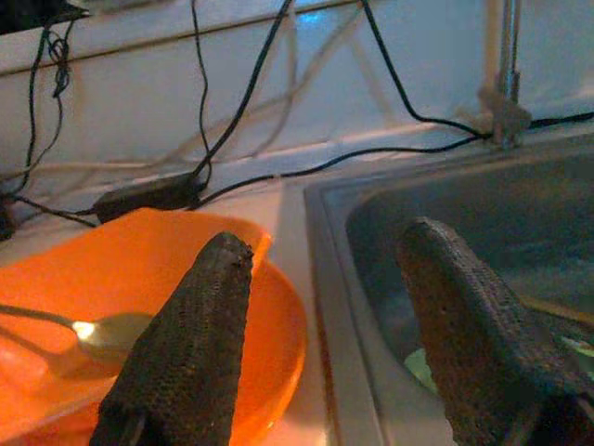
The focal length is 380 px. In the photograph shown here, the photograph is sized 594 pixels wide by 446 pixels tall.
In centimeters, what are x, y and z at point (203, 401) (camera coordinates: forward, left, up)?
(6.3, 1.6, -3.0)

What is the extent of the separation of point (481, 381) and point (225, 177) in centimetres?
48.2

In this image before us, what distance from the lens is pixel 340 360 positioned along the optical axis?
0.208 meters

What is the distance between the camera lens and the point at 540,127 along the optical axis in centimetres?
50.4

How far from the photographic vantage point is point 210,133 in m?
0.492

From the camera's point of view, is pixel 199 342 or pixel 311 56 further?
pixel 311 56

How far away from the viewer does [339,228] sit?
36.7cm

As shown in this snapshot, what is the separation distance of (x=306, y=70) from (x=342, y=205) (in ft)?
0.629

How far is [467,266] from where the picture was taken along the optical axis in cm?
7.6

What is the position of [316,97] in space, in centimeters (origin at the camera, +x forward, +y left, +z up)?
(49.5, -2.1, 16.6)

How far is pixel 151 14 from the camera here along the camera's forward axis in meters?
0.422

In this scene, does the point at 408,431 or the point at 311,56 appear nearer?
the point at 408,431

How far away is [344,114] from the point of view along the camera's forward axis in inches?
19.88

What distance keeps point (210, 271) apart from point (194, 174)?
41.4cm

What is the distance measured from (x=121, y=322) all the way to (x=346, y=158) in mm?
367

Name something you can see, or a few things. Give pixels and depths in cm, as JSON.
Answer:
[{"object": "spoon", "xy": [96, 337], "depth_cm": 22.5}]

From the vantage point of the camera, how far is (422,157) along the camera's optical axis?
49.4 centimetres

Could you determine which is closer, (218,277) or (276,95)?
(218,277)
